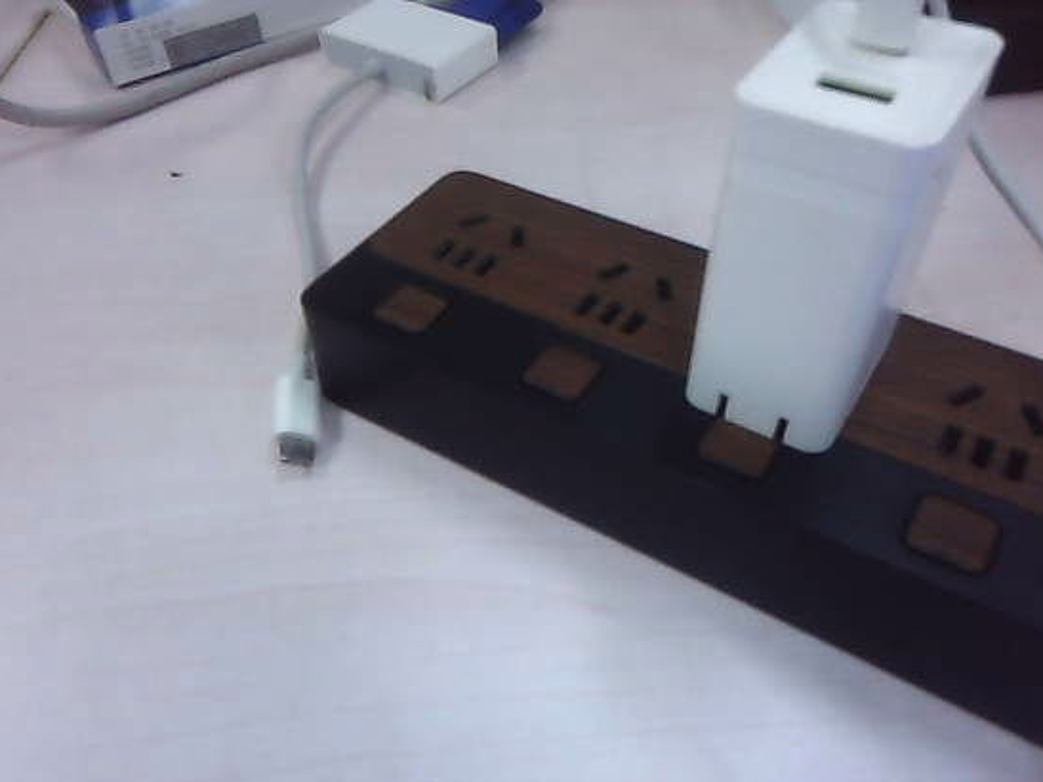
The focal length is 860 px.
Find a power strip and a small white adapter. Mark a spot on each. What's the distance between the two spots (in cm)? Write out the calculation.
Power strip: at (508, 325), depth: about 20.3 cm
Small white adapter: at (851, 132), depth: about 12.9 cm
Difference across the image: about 5.5 cm
Depth difference = 20.3 - 12.9 = 7.4 cm
Distance = sqrt(difference across the image^2 + depth difference^2) = sqrt(5.5^2 + 7.4^2) = 9.2 cm
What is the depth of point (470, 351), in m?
0.198
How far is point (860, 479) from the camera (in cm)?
17.1
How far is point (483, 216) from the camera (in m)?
0.231
